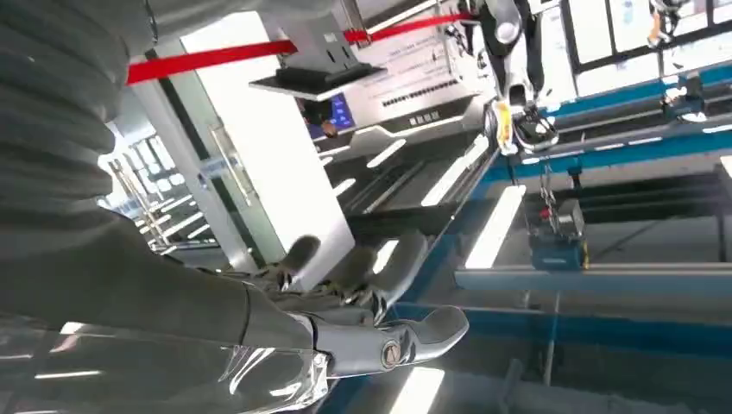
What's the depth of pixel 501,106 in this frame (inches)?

Approximately 74.3 inches.

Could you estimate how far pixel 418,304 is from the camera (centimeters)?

Approximately 247.7 centimeters.

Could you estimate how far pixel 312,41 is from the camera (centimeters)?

Approximately 129.1 centimeters.

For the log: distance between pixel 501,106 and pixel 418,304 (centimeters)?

Approximately 134.0 centimeters.

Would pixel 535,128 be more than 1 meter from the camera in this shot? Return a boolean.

True

